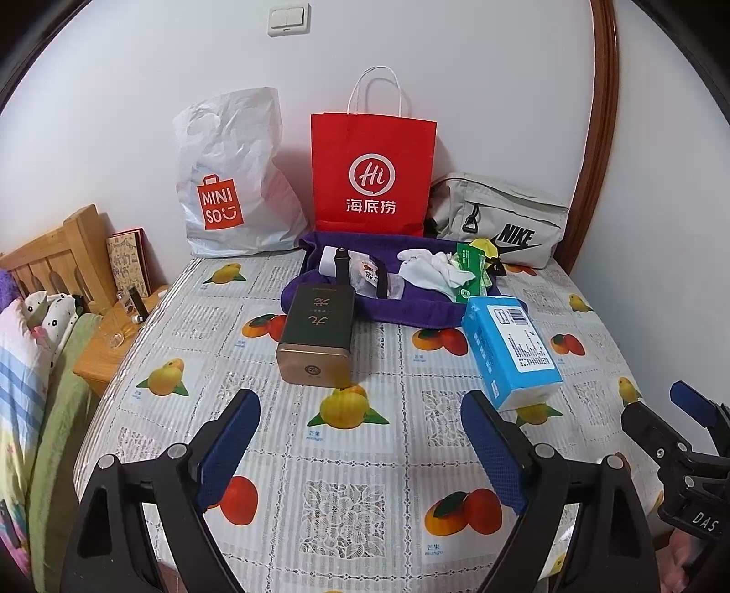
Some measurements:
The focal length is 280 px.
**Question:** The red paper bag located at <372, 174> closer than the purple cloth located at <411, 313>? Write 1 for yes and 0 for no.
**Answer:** 0

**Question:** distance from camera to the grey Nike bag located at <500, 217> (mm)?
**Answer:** about 508 millimeters

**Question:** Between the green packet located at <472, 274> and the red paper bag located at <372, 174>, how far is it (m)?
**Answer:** about 0.258 meters

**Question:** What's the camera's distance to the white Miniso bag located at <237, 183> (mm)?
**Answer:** about 397 millimeters

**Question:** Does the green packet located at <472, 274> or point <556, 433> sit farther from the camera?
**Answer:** the green packet located at <472, 274>

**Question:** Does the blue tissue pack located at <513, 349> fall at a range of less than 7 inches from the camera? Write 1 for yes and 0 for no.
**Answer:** 0

